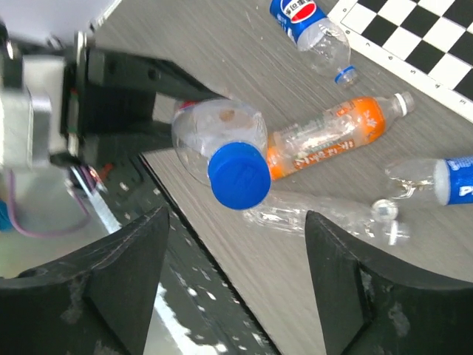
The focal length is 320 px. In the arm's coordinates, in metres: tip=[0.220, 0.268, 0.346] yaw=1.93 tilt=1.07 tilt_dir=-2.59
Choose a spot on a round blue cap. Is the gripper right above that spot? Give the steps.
Round blue cap: pixel (238, 170)
Going straight down, the gripper lands at: (239, 215)
Offset right in the picture ≈ 0.001 m
Offset up in the picture ≈ 0.021 m
Picture right, in the arm's axes = (cos(yaw), sin(yaw)) = (cos(1.93), sin(1.93)) = (-0.352, 0.936)
Picture up, in the arm's axes = (-sin(yaw), cos(yaw)) = (-0.936, -0.352)
Move = offset right · picture right + offset up · picture up = 0.001 · (-0.352, 0.936) + 0.021 · (-0.936, -0.352) = (-0.020, -0.006) m
New position = tip + move = (0.220, 0.268) + (-0.020, -0.006) = (0.200, 0.262) m
Length of the move = √((-0.020)² + (-0.006)²) = 0.021 m
Lined up (within 0.02 m)? 0.021 ≥ 0.02, so no
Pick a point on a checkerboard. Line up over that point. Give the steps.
Checkerboard: pixel (466, 48)
Going straight down, the gripper lands at: (239, 215)
Offset right in the picture ≈ 0.206 m
Offset up in the picture ≈ 0.227 m
Picture right, in the arm's axes = (cos(yaw), sin(yaw)) = (cos(1.93), sin(1.93)) = (-0.352, 0.936)
Picture up, in the arm's axes = (-sin(yaw), cos(yaw)) = (-0.936, -0.352)
Move = offset right · picture right + offset up · picture up = 0.206 · (-0.352, 0.936) + 0.227 · (-0.936, -0.352) = (-0.285, 0.113) m
New position = tip + move = (0.220, 0.268) + (-0.285, 0.113) = (-0.065, 0.381) m
Length of the move = √((-0.285)² + 0.113²) = 0.307 m
Lined up before moving (within 0.02 m)? 0.307 ≥ 0.02, so no
